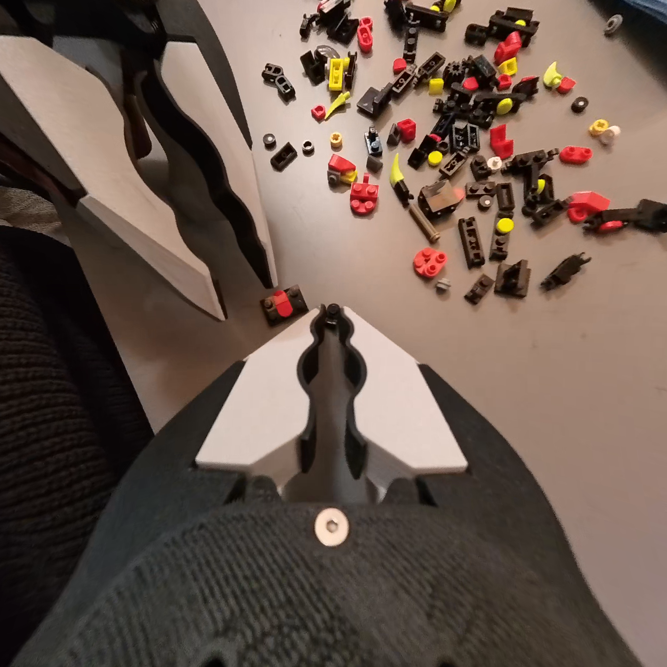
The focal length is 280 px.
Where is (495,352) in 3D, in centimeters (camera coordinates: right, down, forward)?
(8.7, 1.0, 15.1)

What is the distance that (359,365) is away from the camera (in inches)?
3.85

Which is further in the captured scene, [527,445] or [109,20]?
[527,445]

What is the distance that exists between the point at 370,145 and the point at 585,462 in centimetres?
21.0

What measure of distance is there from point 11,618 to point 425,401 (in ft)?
0.537

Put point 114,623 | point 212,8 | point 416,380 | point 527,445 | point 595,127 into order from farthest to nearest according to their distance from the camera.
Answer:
1. point 212,8
2. point 595,127
3. point 527,445
4. point 416,380
5. point 114,623

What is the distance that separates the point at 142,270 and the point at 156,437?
0.467 ft

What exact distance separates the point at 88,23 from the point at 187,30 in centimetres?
3.4

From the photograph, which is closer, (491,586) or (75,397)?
(491,586)

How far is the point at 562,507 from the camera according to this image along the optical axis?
136 mm

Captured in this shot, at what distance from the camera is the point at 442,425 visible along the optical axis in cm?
7.3

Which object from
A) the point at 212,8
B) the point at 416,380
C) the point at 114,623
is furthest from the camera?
the point at 212,8

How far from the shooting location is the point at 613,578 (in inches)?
5.10

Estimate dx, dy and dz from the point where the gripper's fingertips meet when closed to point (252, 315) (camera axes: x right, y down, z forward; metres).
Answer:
(-0.047, 0.004, 0.011)

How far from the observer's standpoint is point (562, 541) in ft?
0.170

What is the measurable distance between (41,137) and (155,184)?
112 millimetres

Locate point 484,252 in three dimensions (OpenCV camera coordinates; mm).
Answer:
(86, -47, 160)

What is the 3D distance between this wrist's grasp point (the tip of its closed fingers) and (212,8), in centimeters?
24.2

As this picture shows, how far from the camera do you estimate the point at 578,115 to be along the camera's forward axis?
0.555 feet

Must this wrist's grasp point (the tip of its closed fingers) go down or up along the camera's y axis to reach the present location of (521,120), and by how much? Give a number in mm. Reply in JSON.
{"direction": "up", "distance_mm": 116}

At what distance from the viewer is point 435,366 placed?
5.98 inches

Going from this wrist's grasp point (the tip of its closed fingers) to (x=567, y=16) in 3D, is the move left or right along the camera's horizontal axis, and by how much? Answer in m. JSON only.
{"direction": "right", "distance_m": 0.151}

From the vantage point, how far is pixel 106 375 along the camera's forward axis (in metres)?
0.162

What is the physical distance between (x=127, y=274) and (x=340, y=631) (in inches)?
7.93

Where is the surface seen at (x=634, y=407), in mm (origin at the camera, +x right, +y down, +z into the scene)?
(152, 37, 141)

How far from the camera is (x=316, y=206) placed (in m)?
0.172

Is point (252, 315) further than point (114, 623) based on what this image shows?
Yes
